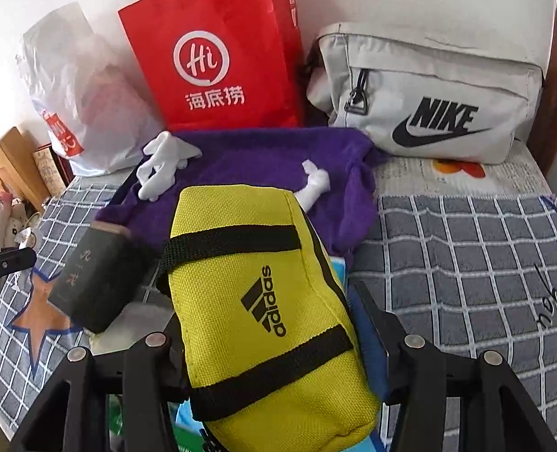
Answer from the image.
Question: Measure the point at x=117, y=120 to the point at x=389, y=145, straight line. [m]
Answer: 0.421 m

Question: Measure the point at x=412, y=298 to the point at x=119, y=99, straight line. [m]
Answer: 0.493 m

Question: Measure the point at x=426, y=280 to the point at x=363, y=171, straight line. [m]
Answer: 0.140 m

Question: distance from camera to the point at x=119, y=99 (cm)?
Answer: 37.1 cm

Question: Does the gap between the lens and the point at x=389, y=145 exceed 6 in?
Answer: Yes

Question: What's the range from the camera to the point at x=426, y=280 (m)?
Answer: 0.232 m

